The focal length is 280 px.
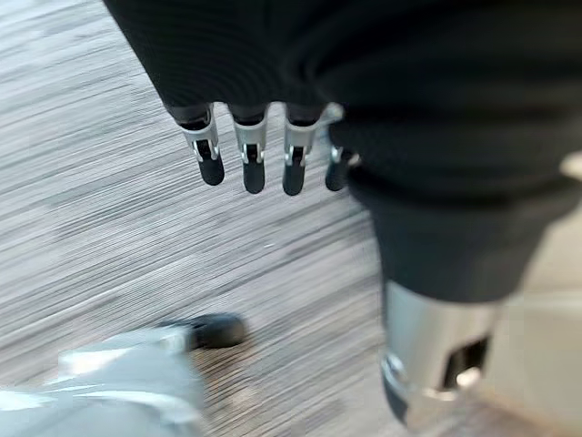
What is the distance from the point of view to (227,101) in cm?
8.1

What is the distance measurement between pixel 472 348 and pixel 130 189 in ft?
2.04

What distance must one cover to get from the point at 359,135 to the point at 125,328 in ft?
1.95

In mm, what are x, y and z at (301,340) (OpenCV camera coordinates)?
(8, 212, 576)

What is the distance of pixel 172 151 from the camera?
58.6 cm

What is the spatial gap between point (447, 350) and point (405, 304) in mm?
17

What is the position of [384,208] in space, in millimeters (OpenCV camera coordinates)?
(20, -6, 65)

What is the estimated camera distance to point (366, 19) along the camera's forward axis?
46 millimetres

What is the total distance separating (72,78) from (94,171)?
0.20 metres

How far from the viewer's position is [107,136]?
1.856 ft

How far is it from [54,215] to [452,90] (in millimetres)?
673

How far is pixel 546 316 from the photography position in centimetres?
34.0

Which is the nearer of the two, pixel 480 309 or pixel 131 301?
pixel 480 309

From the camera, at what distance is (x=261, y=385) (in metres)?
0.55

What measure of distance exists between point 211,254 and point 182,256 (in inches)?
2.15

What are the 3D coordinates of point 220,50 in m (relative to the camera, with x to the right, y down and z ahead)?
(-0.017, -0.040, 0.062)

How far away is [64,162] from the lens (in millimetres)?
543

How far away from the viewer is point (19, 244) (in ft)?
1.66

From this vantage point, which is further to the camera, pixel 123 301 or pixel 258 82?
pixel 123 301

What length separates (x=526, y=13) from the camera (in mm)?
38
